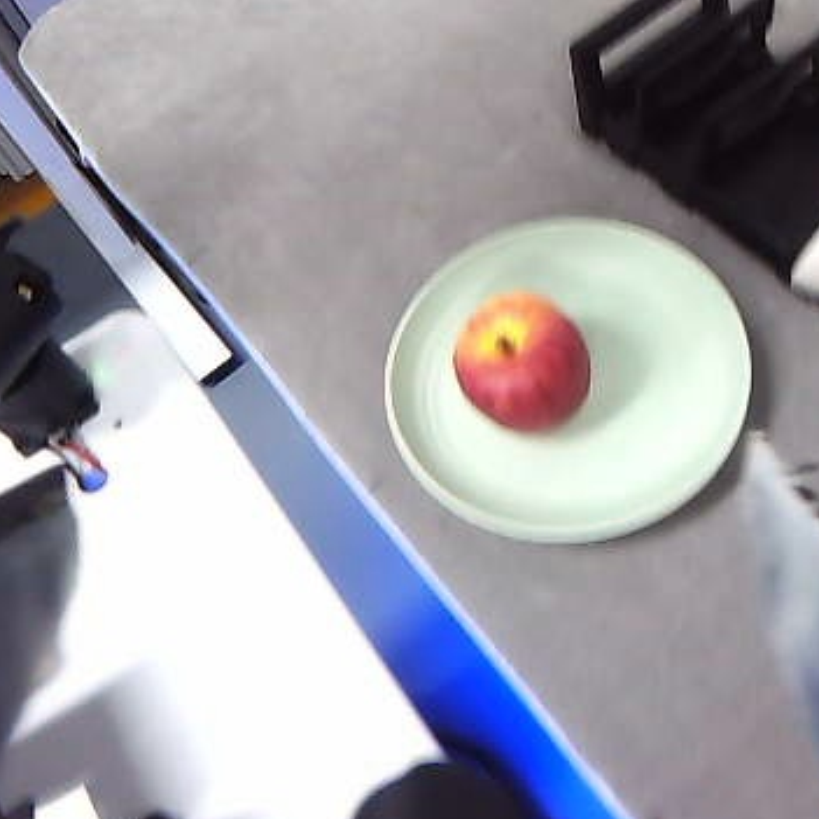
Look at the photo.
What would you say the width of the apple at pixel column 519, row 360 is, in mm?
roughly 74 mm
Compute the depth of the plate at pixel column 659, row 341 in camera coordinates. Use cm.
roughly 59.7 cm
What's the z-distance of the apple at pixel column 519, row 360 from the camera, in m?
roughly 0.540 m
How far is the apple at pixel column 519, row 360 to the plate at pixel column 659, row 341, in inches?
roughly 4.0 in
